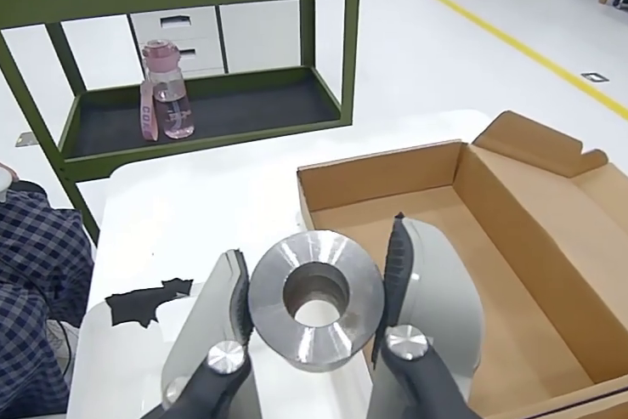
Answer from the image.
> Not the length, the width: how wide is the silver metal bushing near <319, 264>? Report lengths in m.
0.038 metres
